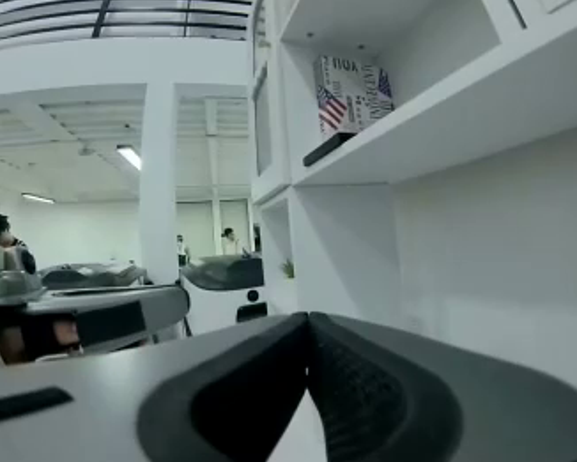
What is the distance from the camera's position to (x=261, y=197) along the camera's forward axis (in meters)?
0.65

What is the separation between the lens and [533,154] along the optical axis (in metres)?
0.28

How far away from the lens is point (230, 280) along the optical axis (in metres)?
1.17

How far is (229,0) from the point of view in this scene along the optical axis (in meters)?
2.13

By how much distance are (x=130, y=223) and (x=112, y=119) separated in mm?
2561

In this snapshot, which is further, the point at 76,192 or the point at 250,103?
the point at 76,192

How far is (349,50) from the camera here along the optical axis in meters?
0.51

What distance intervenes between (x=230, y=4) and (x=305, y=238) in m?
2.98

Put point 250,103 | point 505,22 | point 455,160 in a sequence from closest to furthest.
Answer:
point 505,22
point 455,160
point 250,103

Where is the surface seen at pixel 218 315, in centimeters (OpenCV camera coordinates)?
(-29.9, 36.8, 113.8)

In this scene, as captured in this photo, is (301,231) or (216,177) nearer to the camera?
(301,231)

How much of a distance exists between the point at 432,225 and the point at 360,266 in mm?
175

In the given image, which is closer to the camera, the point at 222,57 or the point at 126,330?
the point at 126,330

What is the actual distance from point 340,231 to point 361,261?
0.07 m

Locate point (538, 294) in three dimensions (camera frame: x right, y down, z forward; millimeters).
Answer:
(373, 113, 312)

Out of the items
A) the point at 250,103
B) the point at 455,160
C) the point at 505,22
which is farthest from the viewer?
the point at 250,103

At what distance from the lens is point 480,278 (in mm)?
416

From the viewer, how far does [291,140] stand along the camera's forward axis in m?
0.47

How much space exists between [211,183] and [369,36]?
436.9cm

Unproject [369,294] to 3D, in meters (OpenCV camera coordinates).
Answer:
(0.155, 0.127, 0.511)

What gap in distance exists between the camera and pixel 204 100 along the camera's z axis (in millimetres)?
2290

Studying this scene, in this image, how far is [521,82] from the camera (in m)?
0.12

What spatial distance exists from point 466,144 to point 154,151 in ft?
6.53
